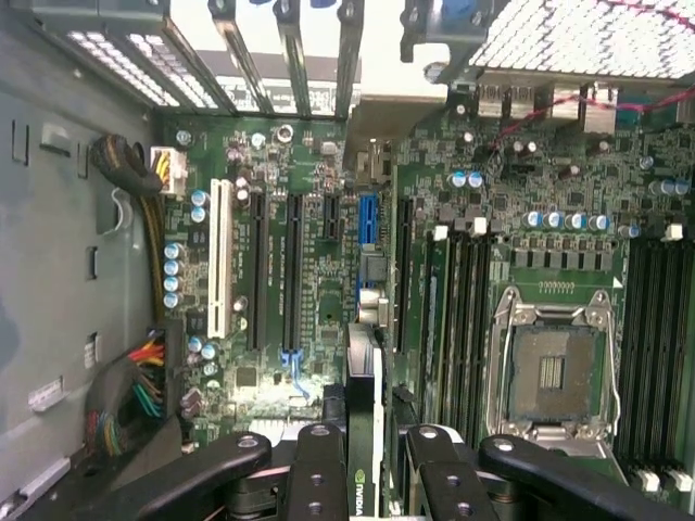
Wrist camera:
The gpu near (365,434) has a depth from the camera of 12.7 centimetres.
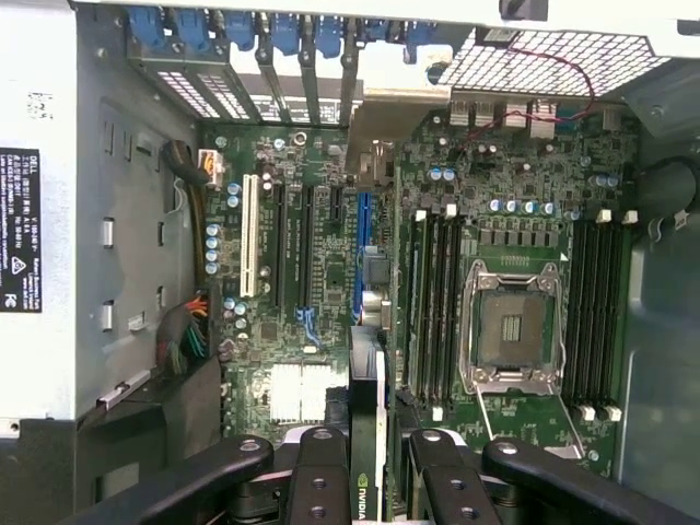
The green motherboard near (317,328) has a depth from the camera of 32.2 centimetres.
